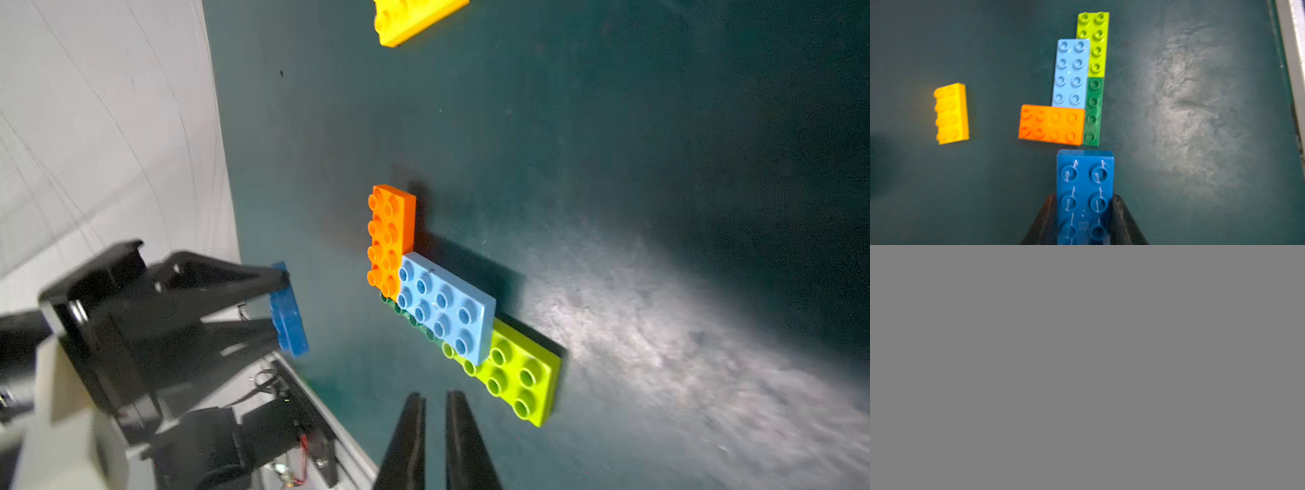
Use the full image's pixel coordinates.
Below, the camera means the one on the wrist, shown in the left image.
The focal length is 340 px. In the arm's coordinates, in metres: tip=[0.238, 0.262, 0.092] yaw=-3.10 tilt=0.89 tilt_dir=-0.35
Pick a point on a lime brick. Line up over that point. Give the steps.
Lime brick: pixel (522, 380)
Spot straight below the gripper: (566, 325)
Error right in the picture ≈ -0.012 m
Error up in the picture ≈ -0.026 m
Picture right, in the arm's axes = (cos(yaw), sin(yaw)) = (cos(-3.10), sin(-3.10)) = (-0.999, -0.042)
Picture up, in the arm's axes = (-sin(yaw), cos(yaw)) = (0.042, -0.999)
Move = error right × picture right + error up × picture up = -0.012 × (-0.999, -0.042) + (-0.026) × (0.042, -0.999) = (0.011, 0.026) m
Goal = tip + move = (0.238, 0.262) + (0.011, 0.026) = (0.249, 0.288) m
Length of the move = √(0.011² + 0.026²) = 0.028 m
Lined up to begin with (within 0.02 m)? 0.028 ≥ 0.02, so no
